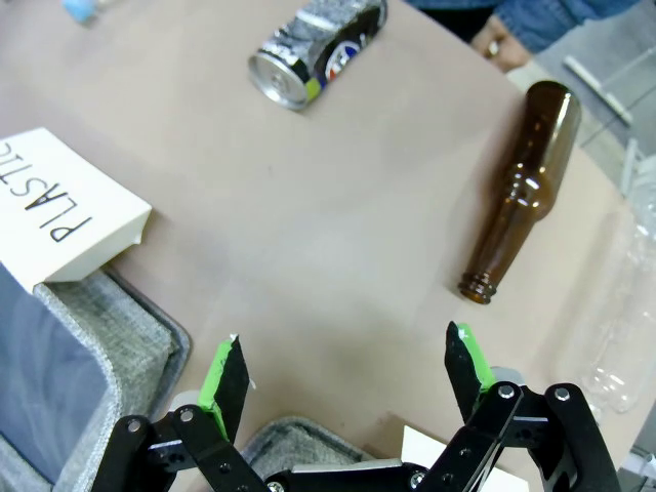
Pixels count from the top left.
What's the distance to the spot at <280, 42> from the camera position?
23.5cm

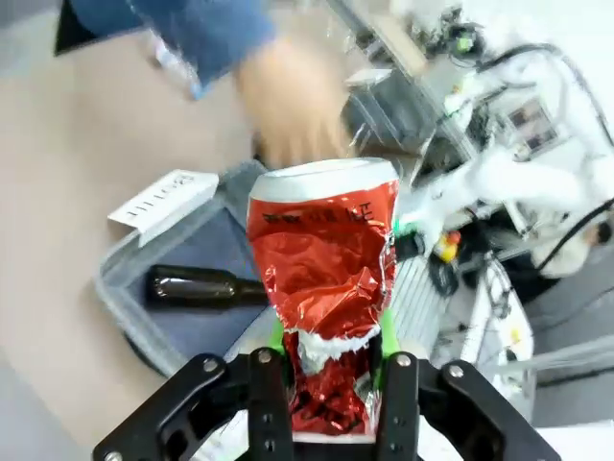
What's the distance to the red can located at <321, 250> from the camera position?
11.0cm

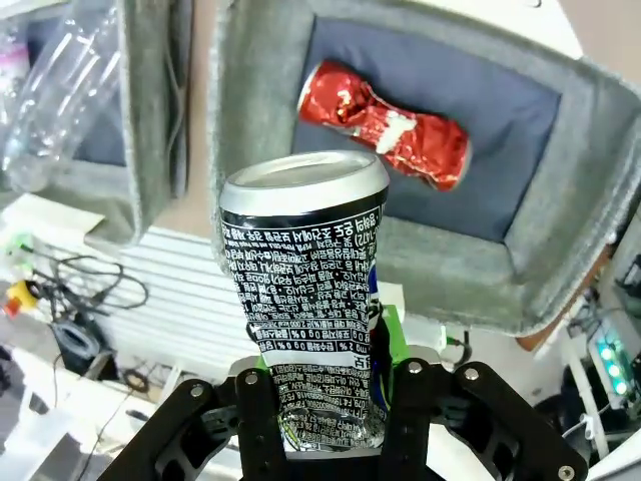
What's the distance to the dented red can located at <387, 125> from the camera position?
24.1cm

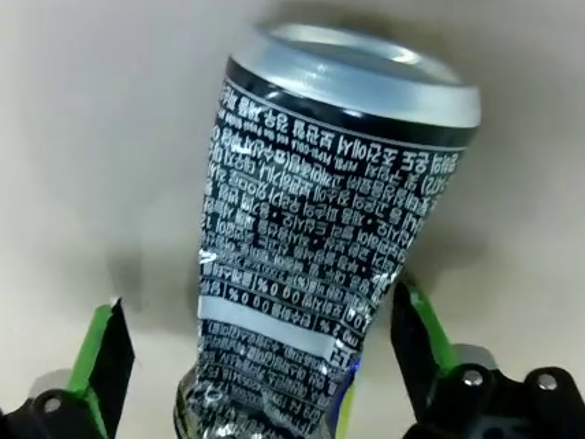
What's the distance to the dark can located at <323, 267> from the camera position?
9.6cm

